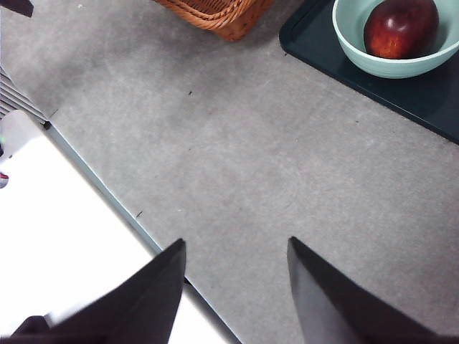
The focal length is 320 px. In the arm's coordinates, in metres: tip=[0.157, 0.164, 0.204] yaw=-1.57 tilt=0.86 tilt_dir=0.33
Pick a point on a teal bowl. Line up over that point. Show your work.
Teal bowl: pixel (351, 13)
Where the gripper would land: (306, 290)
Error right in the image ≈ 0.071 m
Error up in the image ≈ 0.253 m
Image right, in the arm's axes = (cos(yaw), sin(yaw)) = (cos(-1.57), sin(-1.57)) = (0.001, -1.000)
Image up, in the arm's axes = (-sin(yaw), cos(yaw)) = (1.000, 0.001)
Move = error right · image right + error up · image up = 0.071 · (0.001, -1.000) + 0.253 · (1.000, 0.001) = (0.253, -0.071) m
Goal = tip + move = (0.157, 0.164) + (0.253, -0.071) = (0.410, 0.093) m
Distance to move = √(0.253² + (-0.071)²) = 0.263 m
Lined up before the move (within 0.02 m)? 0.263 ≥ 0.02, so no
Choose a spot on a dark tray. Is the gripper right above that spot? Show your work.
Dark tray: pixel (426, 98)
Where the gripper would land: (306, 290)
Error right in the image ≈ 0.125 m
Error up in the image ≈ 0.167 m
Image right, in the arm's axes = (cos(yaw), sin(yaw)) = (cos(-1.57), sin(-1.57)) = (0.001, -1.000)
Image up, in the arm's axes = (-sin(yaw), cos(yaw)) = (1.000, 0.001)
Move = error right · image right + error up · image up = 0.125 · (0.001, -1.000) + 0.167 · (1.000, 0.001) = (0.167, -0.125) m
Goal = tip + move = (0.157, 0.164) + (0.167, -0.125) = (0.324, 0.039) m
Distance to move = √(0.167² + (-0.125)²) = 0.209 m
Lined up (within 0.02 m)? 0.209 ≥ 0.02, so no
